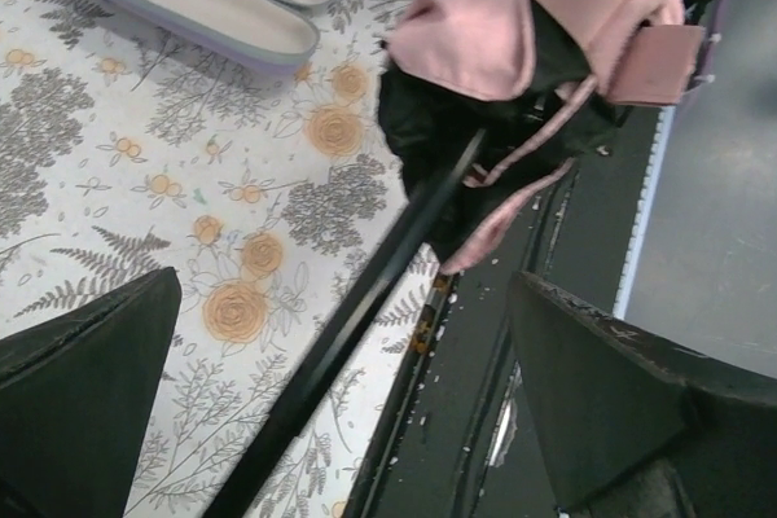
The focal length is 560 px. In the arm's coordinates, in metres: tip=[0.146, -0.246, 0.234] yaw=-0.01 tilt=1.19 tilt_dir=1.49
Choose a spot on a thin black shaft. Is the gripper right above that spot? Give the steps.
Thin black shaft: at (354, 326)
Where the gripper would land: (276, 348)
Offset right in the picture: about 0.001 m
Offset up in the picture: about -0.013 m, after correcting for the viewing angle (in raw pixels, the point is above the landing spot)
Picture right, in the arm's axes = (cos(yaw), sin(yaw)) = (cos(-0.01), sin(-0.01)) = (1.000, -0.010)
Picture up, in the arm's axes = (-sin(yaw), cos(yaw)) = (0.010, 1.000)
Move = offset right * picture right + offset up * picture up = 0.001 * (1.000, -0.010) + (-0.013) * (0.010, 1.000) = (0.001, -0.013) m
Target = tip + move = (0.146, -0.246) + (0.001, -0.013) = (0.147, -0.259) m
Distance to move = sqrt(0.001^2 + (-0.013)^2) = 0.013 m
Lined up (within 0.02 m)? 0.013 < 0.02, so yes
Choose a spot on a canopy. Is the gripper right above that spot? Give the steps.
Canopy: at (548, 0)
Where the gripper would land: (276, 348)
Offset right in the picture: about 0.044 m
Offset up in the picture: about 0.064 m
Picture right, in the arm's axes = (cos(yaw), sin(yaw)) = (cos(-0.01), sin(-0.01)) = (1.000, -0.010)
Picture up, in the arm's axes = (-sin(yaw), cos(yaw)) = (0.010, 1.000)
Move = offset right * picture right + offset up * picture up = 0.044 * (1.000, -0.010) + 0.064 * (0.010, 1.000) = (0.045, 0.064) m
Target = tip + move = (0.146, -0.246) + (0.045, 0.064) = (0.191, -0.182) m
Distance to move = sqrt(0.045^2 + 0.064^2) = 0.078 m
Lined up (within 0.02 m)? 0.078 >= 0.02, so no
